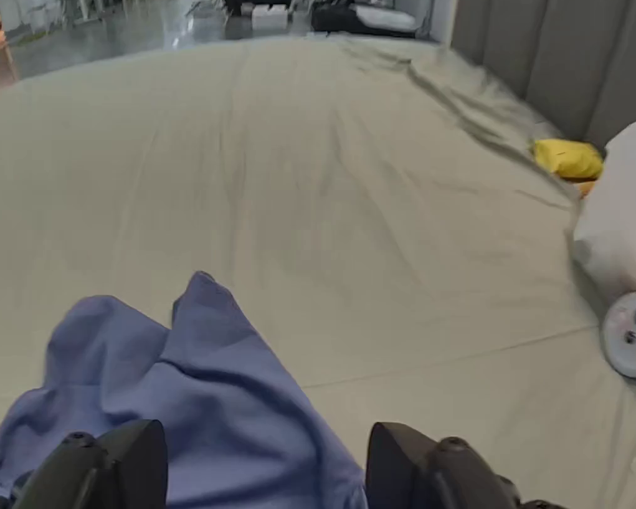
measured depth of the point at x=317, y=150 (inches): 14.4
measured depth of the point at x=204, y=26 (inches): 112.4
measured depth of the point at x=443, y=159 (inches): 14.8
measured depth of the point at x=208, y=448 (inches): 6.0
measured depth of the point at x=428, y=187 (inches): 13.2
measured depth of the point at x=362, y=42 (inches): 27.4
